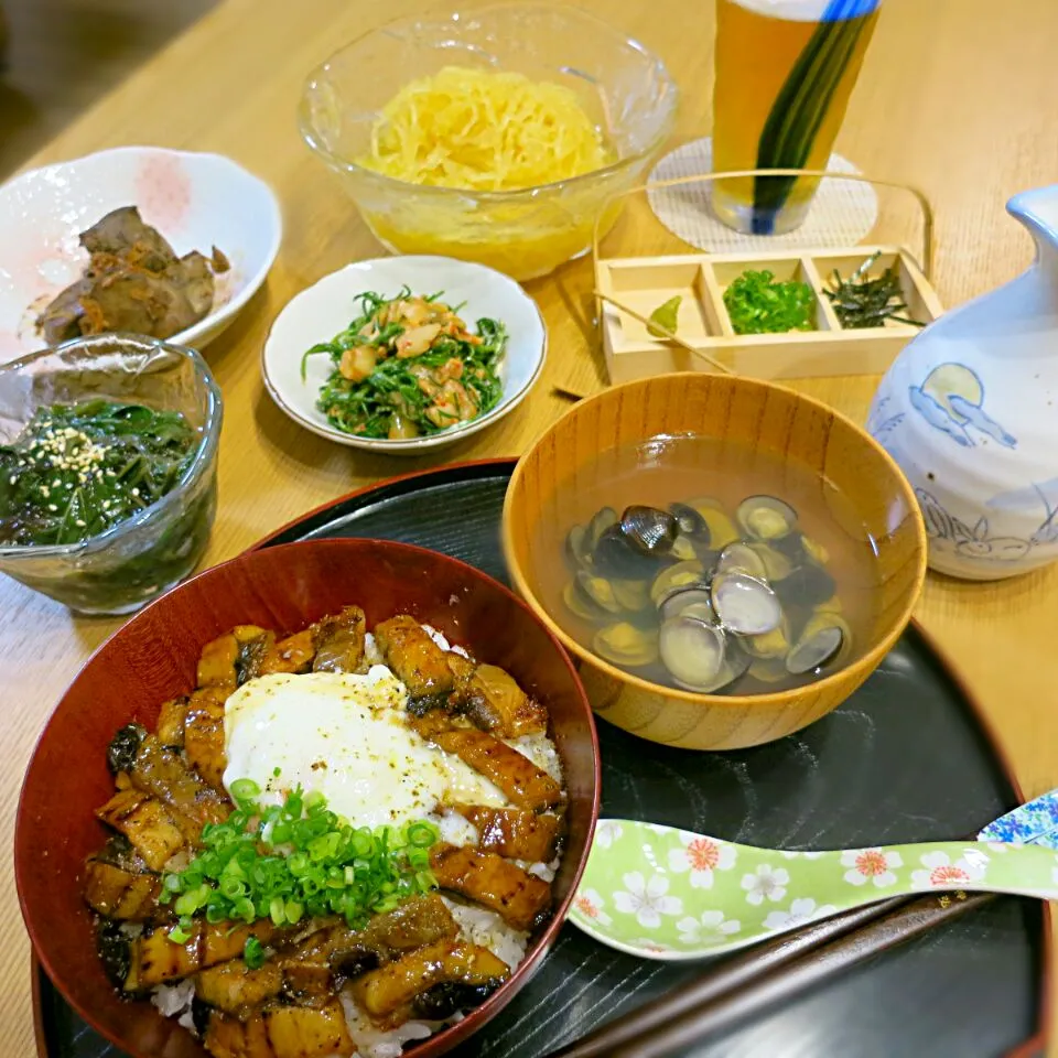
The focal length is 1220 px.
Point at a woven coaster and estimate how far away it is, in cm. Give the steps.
Position in the image: (713, 236)
Opposite edges: (647, 194), (876, 218)
Size in pixels = √((876 − 647)² + (218 − 194)²) = 230 px
True size ≈ 9.7 cm
Distance from the camera = focal length × true size / size in pixels = 1220 × 9.7 / 230 = 51.5 cm
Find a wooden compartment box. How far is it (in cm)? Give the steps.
Position in the image: (751, 348)
Opposite edges: (602, 315), (939, 312)
Size in pixels = √((939 − 602)² + (315 − 312)²) = 337 px
True size ≈ 12.5 cm
Distance from the camera = focal length × true size / size in pixels = 1220 × 12.5 / 337 = 45.3 cm
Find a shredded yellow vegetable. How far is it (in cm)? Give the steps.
Position in the image: (484, 132)
Opposite edges: (371, 130), (601, 137)
Size in pixels = √((601 − 371)² + (137 − 130)²) = 230 px
True size ≈ 9.0 cm
Distance from the camera = focal length × true size / size in pixels = 1220 × 9.0 / 230 = 47.7 cm
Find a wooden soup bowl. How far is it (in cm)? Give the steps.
Position in the image: (757, 432)
Opposite edges: (565, 416), (880, 660)
Size in pixels = √((880 − 565)² + (660 − 416)²) = 398 px
True size ≈ 11.6 cm
Distance from the camera = focal length × true size / size in pixels = 1220 × 11.6 / 398 = 35.6 cm
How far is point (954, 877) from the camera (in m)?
0.318
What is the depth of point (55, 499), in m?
0.387
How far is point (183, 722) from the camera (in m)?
0.336
